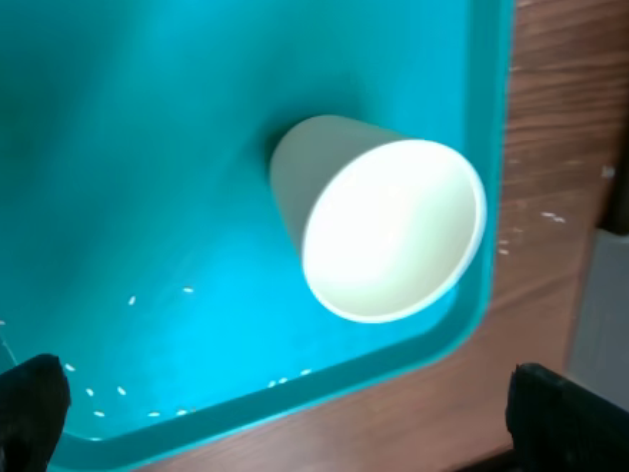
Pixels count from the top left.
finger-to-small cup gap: 9.6 centimetres.
